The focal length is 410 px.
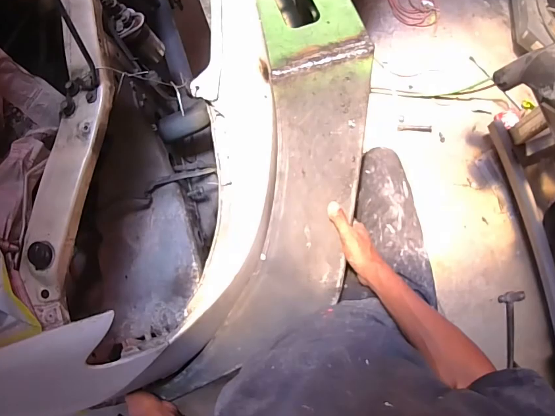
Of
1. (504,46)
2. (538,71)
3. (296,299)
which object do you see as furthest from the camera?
(504,46)

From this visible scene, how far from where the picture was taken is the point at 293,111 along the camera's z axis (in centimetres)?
70.6

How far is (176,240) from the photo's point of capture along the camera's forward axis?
0.699 metres

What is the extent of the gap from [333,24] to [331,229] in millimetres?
394

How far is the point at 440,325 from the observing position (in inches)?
19.77

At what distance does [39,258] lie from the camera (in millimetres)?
442

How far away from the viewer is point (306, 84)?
71.0 centimetres

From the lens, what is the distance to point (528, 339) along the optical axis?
1.401 metres

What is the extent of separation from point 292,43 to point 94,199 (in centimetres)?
46.3

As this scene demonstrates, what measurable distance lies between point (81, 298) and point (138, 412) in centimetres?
22.8

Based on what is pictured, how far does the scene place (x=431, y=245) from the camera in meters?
1.541

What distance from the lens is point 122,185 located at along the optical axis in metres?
0.658

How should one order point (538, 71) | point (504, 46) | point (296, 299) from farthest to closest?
point (504, 46), point (538, 71), point (296, 299)

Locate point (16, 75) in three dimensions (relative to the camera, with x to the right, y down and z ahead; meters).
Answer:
(-0.439, -0.234, 0.556)

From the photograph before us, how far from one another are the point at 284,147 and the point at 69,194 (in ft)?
1.210

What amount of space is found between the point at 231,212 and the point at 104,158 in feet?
0.791

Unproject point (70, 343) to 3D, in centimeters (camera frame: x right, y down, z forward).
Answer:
(-26.8, 16.8, 45.1)

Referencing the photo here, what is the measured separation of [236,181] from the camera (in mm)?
648

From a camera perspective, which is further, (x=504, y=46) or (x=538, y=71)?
(x=504, y=46)

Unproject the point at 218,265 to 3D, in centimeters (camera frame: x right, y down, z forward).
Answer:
(-9.3, 9.0, 63.4)

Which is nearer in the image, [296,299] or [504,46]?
[296,299]

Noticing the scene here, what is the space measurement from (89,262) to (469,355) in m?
0.627
